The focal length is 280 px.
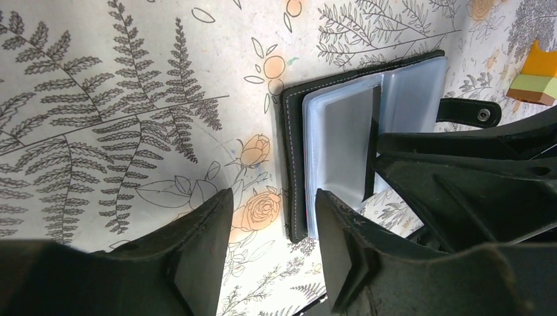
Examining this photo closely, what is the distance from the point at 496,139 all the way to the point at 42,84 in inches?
9.02

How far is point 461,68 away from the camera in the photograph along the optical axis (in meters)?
0.251

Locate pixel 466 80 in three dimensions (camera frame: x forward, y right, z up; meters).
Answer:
(0.264, 0.176, 0.076)

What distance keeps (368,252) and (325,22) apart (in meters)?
0.125

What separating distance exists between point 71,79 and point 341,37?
13.1cm

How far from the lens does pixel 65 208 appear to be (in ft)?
0.360

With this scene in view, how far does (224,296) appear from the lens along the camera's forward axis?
0.584 feet

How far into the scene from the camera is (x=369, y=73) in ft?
0.579

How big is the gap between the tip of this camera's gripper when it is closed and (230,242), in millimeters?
42

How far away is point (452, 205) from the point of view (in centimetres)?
16.4

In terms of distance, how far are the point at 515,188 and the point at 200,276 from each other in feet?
0.531

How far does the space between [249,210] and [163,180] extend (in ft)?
0.178

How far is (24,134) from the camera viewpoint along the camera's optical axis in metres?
0.095

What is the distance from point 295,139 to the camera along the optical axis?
156 millimetres

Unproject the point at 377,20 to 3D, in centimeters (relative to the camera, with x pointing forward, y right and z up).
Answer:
(17.1, 5.9, 8.5)

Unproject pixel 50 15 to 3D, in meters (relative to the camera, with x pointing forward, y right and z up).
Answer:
(0.088, -0.073, 0.046)

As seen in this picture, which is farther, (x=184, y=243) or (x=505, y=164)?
(x=505, y=164)

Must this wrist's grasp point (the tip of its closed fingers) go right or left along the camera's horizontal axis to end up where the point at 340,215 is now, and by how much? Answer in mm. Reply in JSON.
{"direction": "right", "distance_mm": 24}

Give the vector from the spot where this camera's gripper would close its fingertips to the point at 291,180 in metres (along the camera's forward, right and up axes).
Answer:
(0.018, 0.009, 0.007)

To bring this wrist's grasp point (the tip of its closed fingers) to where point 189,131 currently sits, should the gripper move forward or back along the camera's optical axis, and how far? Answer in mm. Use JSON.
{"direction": "back", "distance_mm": 22}

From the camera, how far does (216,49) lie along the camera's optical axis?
0.121 metres

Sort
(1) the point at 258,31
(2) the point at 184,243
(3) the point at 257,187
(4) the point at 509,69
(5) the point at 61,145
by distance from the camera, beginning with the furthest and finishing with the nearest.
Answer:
(4) the point at 509,69, (3) the point at 257,187, (1) the point at 258,31, (5) the point at 61,145, (2) the point at 184,243

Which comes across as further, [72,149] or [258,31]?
[258,31]

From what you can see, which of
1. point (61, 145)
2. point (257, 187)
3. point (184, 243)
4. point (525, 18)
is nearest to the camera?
point (184, 243)

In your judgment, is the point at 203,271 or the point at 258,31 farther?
the point at 258,31

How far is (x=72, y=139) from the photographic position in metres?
0.103

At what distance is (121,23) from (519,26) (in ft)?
1.220
